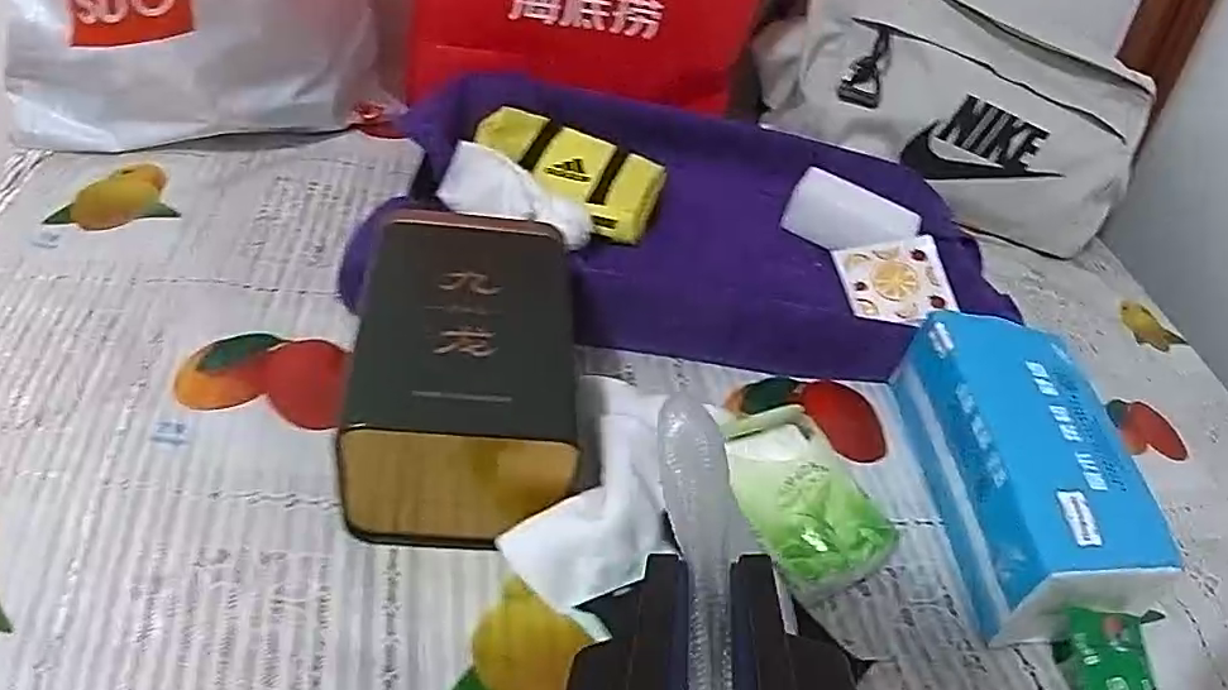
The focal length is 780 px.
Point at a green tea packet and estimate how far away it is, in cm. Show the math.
Pixel: (825, 531)
Edges: (752, 416), (856, 580)
Apparent size = sqrt((856 - 752)^2 + (580 - 416)^2) = 194 px
Real size: about 7.6 cm
Distance = focal length * real size / apparent size = 780 * 7.6 / 194 = 30.6 cm
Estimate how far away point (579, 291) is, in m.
0.342
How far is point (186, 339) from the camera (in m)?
0.289
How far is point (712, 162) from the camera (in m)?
0.516
